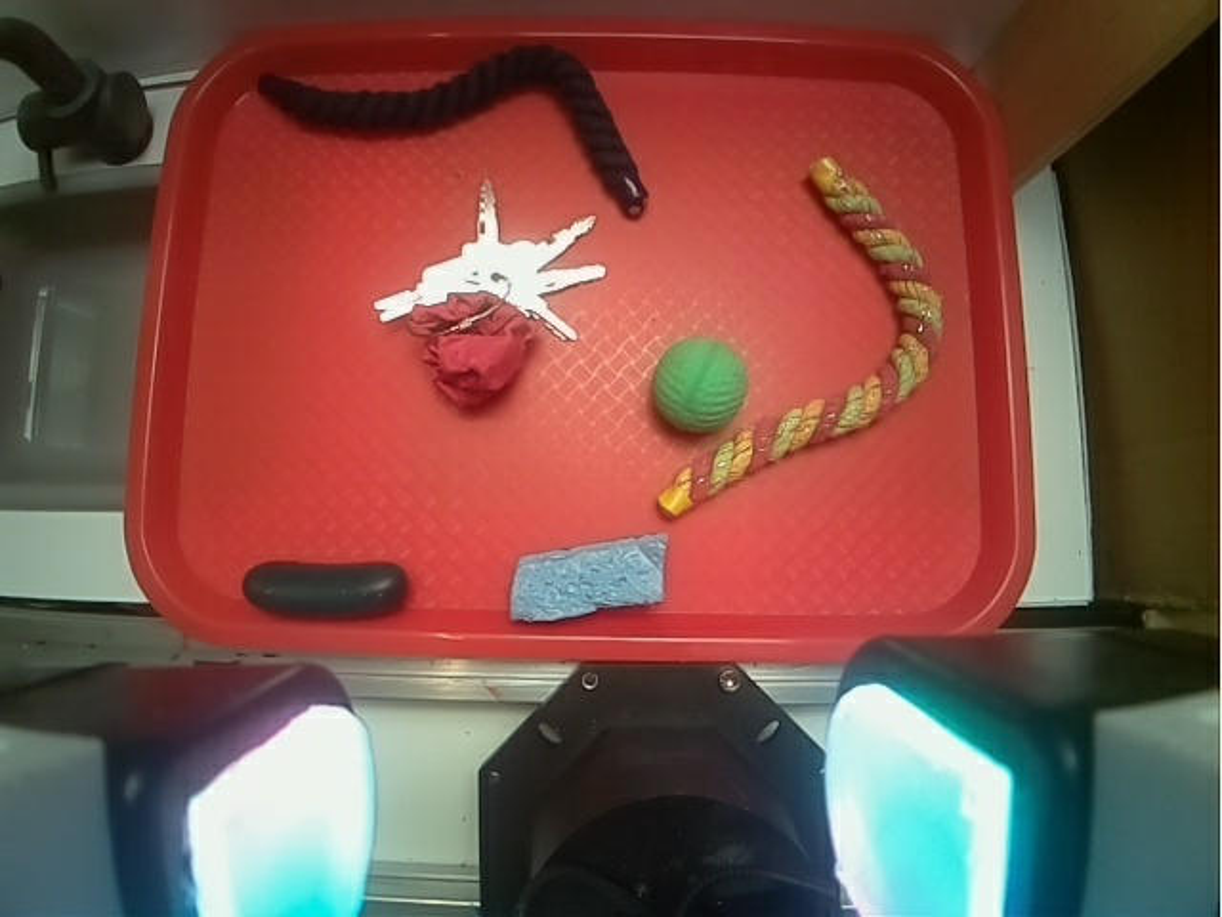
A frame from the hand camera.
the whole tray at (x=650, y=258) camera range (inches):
12
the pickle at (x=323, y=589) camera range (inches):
10
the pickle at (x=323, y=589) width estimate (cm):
2
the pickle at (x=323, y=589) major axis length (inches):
3
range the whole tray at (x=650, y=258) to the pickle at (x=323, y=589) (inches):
8
